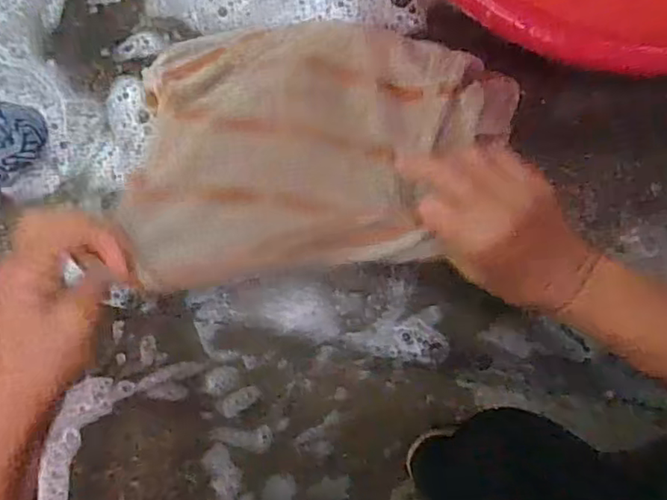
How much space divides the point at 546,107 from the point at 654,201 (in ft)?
0.396

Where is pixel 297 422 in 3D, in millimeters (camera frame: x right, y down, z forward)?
(-39, 187, 649)

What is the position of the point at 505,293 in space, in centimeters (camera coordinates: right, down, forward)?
(11.3, 2.9, 39.6)

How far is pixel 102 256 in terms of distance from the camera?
36.2cm

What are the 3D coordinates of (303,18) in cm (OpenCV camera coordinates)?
(-2.5, -19.3, 50.0)

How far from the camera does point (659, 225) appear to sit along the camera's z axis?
50.0cm

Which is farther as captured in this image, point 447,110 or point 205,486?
point 205,486

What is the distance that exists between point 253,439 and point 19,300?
37.5 cm

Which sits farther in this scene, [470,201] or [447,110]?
[447,110]

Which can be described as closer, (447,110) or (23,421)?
(23,421)

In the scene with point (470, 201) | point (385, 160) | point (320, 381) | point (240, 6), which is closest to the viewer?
point (470, 201)

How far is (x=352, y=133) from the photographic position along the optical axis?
455 mm

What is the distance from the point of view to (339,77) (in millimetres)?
466

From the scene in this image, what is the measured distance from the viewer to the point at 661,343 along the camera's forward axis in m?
0.352

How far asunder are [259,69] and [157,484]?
46.4 centimetres

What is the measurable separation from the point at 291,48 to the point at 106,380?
41.7 centimetres

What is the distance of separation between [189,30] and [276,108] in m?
0.121

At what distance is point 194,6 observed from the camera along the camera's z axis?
1.648 ft

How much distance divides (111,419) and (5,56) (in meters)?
0.388

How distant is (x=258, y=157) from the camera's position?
1.438 feet

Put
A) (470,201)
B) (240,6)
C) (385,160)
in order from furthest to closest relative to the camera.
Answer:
(240,6)
(385,160)
(470,201)

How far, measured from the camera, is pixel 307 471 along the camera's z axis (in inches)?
25.57

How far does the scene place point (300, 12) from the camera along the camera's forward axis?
500mm
